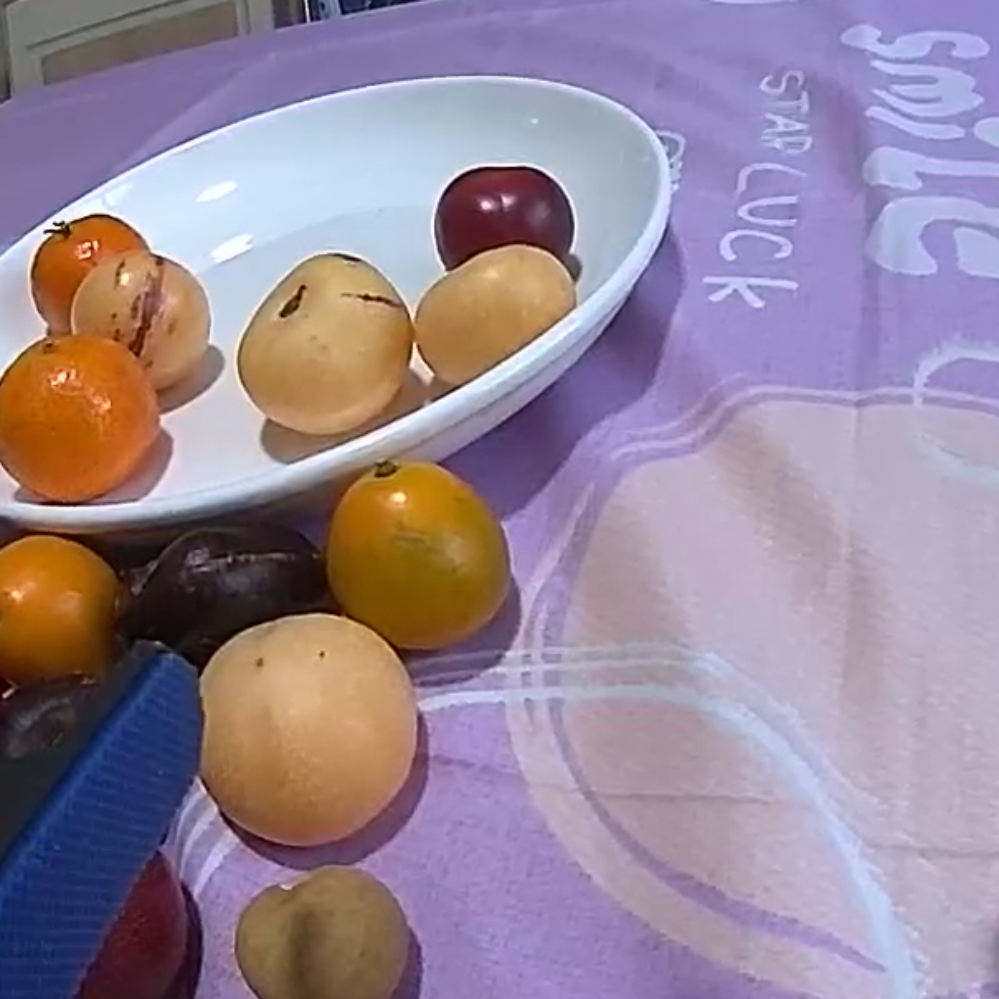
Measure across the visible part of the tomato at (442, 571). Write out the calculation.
True size: about 3.9 cm
Edges: (337, 504), (500, 608)
Size in the image = sqrt((500 - 337)^2 + (608 - 504)^2) = 193 px
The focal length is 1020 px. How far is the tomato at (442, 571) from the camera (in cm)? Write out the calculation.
Distance from the camera = focal length * true size / size in the image = 1020 * 3.9 / 193 = 20.6 cm
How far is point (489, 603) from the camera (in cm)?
19.8
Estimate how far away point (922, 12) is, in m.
0.51
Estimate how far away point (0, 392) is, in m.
0.24
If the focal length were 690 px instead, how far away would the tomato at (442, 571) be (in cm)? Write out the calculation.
Distance from the camera = focal length * true size / size in the image = 690 * 3.9 / 193 = 13.9 cm
